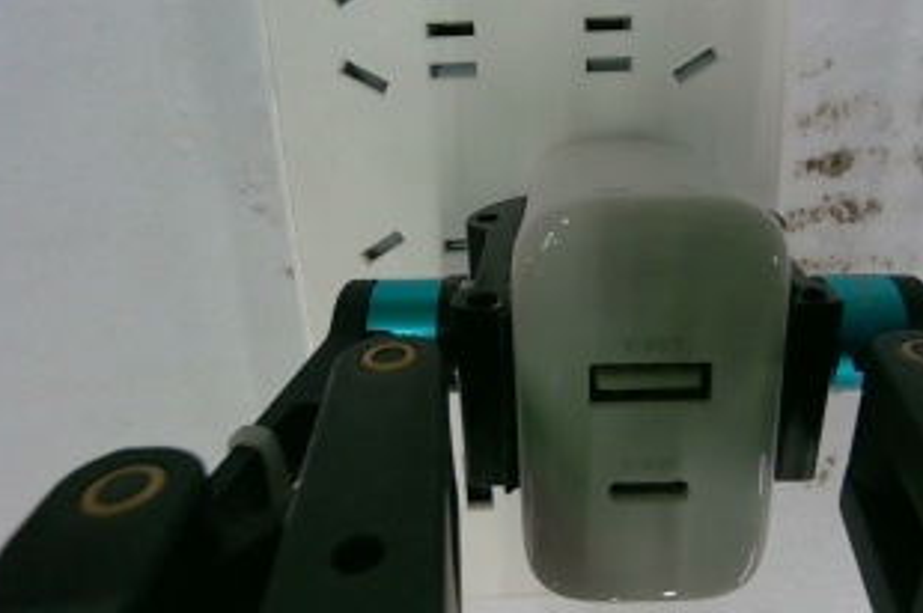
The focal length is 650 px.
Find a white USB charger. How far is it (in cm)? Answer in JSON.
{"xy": [650, 391], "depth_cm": 7.7}
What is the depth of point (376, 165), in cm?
10.8
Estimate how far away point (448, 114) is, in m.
0.106
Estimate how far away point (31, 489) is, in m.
0.151
